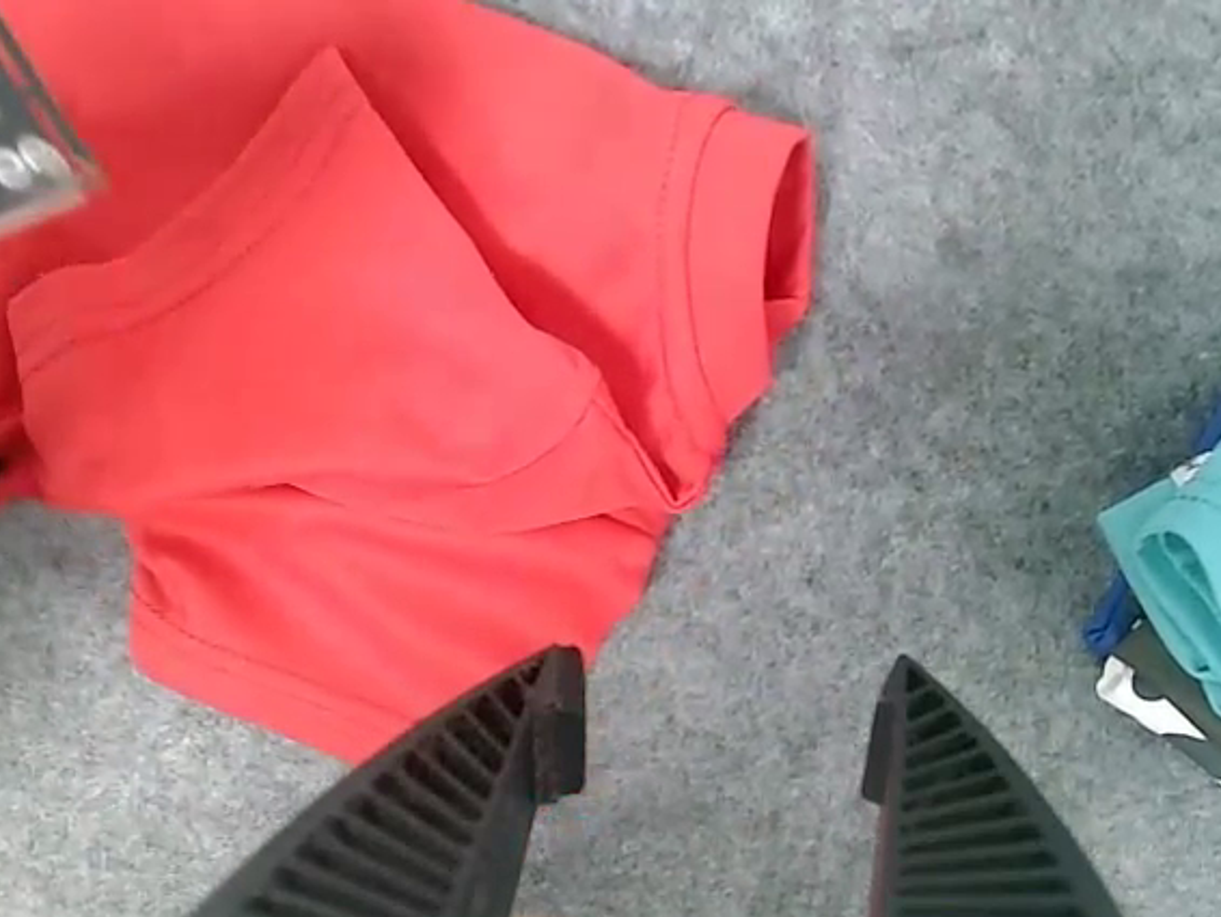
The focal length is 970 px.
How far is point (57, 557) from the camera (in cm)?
24.5
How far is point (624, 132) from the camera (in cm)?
21.9
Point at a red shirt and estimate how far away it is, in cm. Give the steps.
Position in the image: (417, 307)
Edges: (29, 232), (703, 494)
Apparent span = sqrt((703 - 29)**2 + (494 - 232)**2) = 723 px
Actual span ~ 17.2 cm
Distance from the camera = focal length * actual span / apparent span = 970 * 17.2 / 723 = 23.1 cm
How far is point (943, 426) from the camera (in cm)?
25.4
